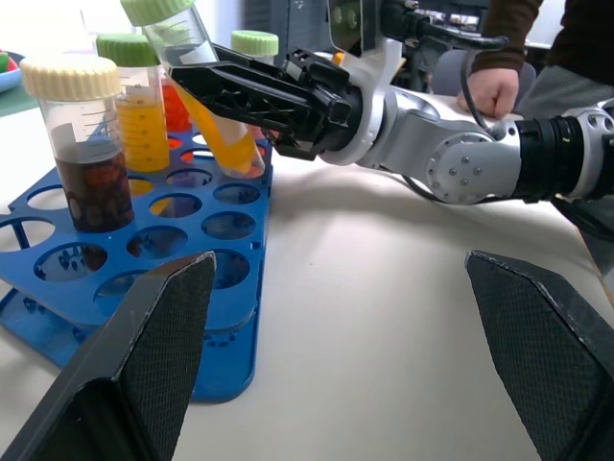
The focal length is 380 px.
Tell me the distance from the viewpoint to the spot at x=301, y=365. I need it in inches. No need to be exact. approx. 7 in
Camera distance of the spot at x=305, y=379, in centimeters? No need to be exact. approx. 18 cm
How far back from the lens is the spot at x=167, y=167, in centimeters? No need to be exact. approx. 26 cm
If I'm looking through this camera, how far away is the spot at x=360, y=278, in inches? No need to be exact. approx. 10 in
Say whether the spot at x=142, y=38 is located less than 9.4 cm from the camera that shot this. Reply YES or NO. NO
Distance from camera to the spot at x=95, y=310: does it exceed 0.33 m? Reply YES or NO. NO
